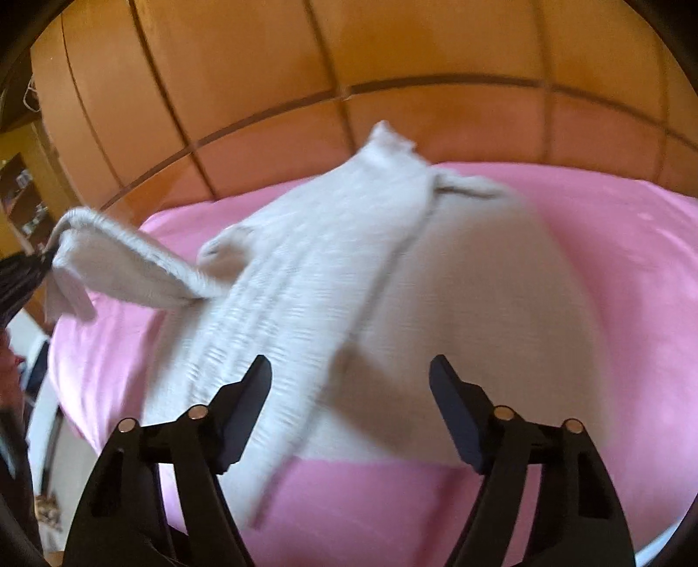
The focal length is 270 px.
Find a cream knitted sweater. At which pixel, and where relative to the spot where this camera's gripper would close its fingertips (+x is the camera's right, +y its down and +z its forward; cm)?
[392,284], offset (3.2, -4.3, 7.0)

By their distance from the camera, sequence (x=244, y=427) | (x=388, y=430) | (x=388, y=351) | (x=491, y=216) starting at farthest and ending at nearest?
(x=491, y=216), (x=388, y=351), (x=388, y=430), (x=244, y=427)

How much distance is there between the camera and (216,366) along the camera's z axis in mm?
193

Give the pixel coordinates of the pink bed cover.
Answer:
(632,261)

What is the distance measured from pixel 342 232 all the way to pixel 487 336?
165 millimetres

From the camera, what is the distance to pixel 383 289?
0.648ft

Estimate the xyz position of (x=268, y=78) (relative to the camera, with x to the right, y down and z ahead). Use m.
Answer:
(-0.147, -0.395, 0.365)

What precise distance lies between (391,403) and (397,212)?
0.622 ft

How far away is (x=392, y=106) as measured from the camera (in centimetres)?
39.2

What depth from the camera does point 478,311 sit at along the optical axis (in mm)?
164

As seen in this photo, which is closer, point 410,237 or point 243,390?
point 243,390

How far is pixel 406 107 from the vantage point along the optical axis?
38.8cm

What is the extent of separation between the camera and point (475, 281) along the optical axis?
181 millimetres

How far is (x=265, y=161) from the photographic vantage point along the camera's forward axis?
510mm

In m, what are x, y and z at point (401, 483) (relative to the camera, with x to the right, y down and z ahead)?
(0.029, 0.106, 0.119)

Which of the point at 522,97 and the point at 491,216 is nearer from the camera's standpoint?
the point at 491,216

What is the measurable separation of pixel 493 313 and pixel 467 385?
91 mm

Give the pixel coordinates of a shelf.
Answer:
[17, 192]

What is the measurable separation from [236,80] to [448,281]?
1.717ft

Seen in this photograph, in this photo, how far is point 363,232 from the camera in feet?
0.808

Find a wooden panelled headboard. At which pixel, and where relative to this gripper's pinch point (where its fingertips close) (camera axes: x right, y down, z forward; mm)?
(349, 65), offset (1, -424, 210)
